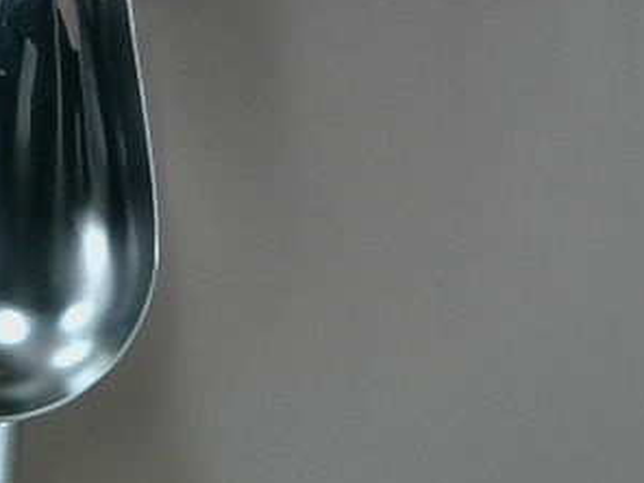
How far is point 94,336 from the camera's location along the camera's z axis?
299 millimetres

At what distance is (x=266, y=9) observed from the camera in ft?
1.065

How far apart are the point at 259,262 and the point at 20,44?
10.4 cm

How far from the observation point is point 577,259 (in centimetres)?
33.8

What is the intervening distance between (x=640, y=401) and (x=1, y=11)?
0.243 m

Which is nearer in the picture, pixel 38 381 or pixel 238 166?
pixel 38 381

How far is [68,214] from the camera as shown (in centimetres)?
30.4

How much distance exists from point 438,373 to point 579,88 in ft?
0.343

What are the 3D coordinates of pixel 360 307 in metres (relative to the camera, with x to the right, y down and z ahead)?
(0.012, 0.022, 0.338)

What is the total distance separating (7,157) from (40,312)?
0.048 meters

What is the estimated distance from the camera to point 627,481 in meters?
0.348

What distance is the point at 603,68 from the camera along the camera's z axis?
1.086 feet

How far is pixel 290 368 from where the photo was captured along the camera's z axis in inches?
13.36

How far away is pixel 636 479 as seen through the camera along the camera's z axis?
34.8cm

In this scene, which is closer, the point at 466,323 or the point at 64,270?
the point at 64,270

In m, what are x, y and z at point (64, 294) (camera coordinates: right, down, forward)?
(-0.078, 0.016, 0.301)

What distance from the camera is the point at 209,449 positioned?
0.342m

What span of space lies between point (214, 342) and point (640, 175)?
0.151m

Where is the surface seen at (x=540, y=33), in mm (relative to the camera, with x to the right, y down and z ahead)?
(71, -68, 329)

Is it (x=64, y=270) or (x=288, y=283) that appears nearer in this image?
(x=64, y=270)
